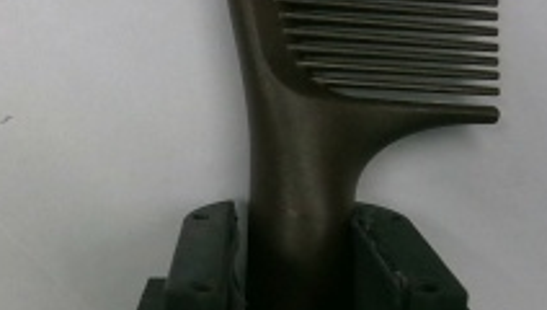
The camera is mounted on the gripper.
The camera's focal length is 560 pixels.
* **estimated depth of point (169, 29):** 104mm.
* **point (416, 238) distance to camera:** 82mm.
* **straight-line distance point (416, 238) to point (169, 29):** 58mm.
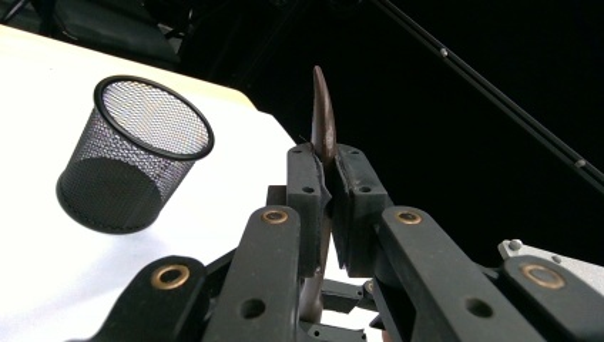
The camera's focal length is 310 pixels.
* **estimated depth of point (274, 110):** 1466mm.
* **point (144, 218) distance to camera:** 261mm.
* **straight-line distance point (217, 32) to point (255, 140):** 1020mm.
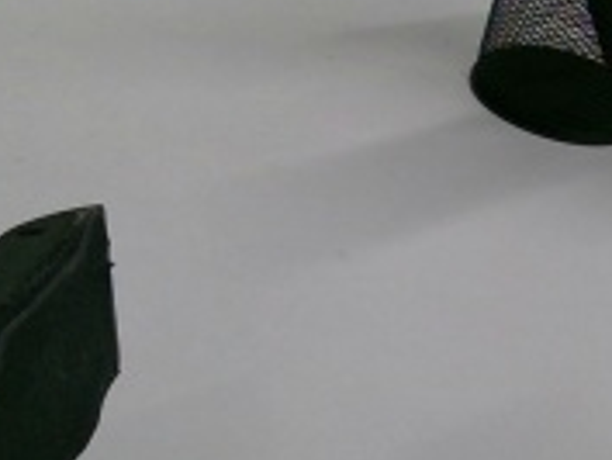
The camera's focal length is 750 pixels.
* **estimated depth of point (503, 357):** 215mm.
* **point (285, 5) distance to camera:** 395mm.
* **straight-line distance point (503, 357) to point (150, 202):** 124mm.
